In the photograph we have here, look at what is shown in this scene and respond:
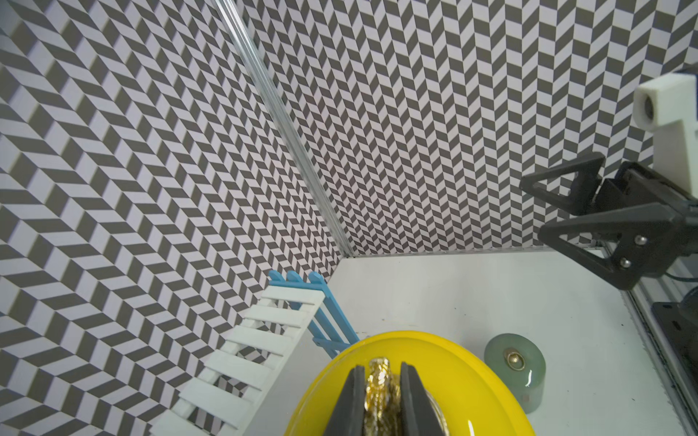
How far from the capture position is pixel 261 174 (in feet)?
1.989

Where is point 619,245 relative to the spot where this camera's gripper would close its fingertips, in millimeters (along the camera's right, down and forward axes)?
(200, -41, 98)

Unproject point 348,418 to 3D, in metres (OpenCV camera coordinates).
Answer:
(-0.005, 0.044, 0.062)

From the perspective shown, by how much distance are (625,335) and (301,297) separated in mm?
529

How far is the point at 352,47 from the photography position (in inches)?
20.47

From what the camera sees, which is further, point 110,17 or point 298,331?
point 110,17

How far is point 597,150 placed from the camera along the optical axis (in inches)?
19.34

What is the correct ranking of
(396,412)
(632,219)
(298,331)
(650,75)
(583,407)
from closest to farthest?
(396,412) → (632,219) → (298,331) → (583,407) → (650,75)

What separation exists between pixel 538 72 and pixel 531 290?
401mm

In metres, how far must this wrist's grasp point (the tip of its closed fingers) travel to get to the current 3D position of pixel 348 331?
0.289

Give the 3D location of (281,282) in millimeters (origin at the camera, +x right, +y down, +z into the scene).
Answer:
(-124, 69, 351)

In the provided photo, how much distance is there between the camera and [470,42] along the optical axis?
0.455 metres

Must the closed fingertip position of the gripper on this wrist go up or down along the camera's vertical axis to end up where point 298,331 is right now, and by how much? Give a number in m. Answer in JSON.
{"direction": "down", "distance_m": 0.057}

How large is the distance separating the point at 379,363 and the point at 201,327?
51.1cm

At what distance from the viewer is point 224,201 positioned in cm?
52.1

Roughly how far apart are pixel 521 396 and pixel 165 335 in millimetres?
566

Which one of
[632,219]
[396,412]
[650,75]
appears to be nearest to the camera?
[396,412]

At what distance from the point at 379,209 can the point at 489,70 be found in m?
0.424

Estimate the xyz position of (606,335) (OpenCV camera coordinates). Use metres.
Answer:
(0.405, 0.164, 0.412)

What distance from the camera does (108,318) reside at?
14.03 inches

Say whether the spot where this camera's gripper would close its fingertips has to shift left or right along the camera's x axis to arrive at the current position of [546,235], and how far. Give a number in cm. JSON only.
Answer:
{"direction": "right", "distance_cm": 15.7}

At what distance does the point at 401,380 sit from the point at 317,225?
2.398 ft

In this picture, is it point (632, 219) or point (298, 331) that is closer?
point (632, 219)

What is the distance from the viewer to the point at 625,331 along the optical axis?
0.408 meters

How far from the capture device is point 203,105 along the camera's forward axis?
495 mm

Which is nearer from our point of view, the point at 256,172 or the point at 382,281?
the point at 256,172

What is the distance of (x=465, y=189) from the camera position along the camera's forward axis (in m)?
0.636
